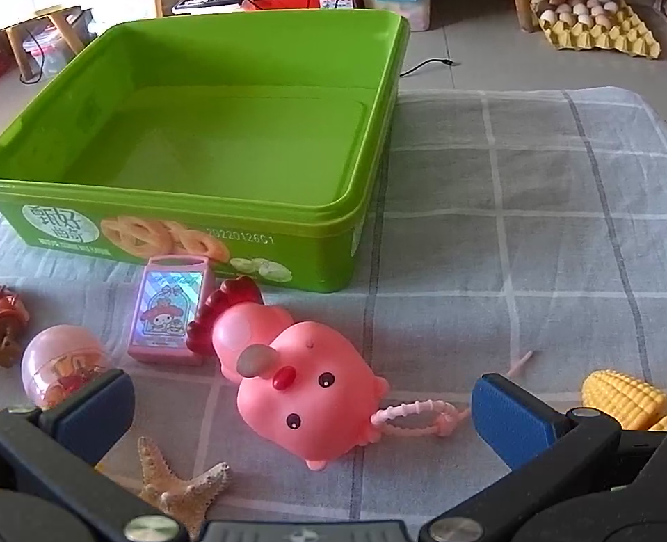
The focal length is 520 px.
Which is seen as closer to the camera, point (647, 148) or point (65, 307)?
point (65, 307)

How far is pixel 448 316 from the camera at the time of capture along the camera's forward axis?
0.254 m

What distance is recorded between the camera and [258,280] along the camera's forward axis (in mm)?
276

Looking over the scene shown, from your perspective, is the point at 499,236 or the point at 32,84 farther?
the point at 32,84

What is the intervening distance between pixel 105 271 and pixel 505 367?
0.765ft

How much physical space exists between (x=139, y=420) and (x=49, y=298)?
0.109m

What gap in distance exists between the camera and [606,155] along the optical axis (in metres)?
0.313

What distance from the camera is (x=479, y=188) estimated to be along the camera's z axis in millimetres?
306

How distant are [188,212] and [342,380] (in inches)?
4.09

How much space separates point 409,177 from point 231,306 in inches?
5.78

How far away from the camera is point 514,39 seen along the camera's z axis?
1.026 meters

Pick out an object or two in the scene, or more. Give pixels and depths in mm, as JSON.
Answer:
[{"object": "starfish", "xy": [181, 490], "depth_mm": 200}, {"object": "pink capsule ball", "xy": [66, 365], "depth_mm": 211}, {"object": "pink pig toy", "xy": [306, 393], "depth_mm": 190}, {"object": "empty green bin", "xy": [215, 149], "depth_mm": 356}, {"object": "grey checked cloth", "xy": [542, 219], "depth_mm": 286}, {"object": "pink card box", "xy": [170, 316], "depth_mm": 252}]

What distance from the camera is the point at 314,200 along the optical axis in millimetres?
312

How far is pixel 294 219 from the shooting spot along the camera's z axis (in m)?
0.218

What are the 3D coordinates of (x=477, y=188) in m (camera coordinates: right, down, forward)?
(0.088, -0.049, 0.306)

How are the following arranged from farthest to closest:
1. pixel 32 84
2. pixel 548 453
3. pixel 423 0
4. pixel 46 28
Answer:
pixel 32 84
pixel 46 28
pixel 423 0
pixel 548 453

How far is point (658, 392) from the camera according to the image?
183mm

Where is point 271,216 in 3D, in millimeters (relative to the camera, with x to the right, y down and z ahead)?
(-26, -23, 220)
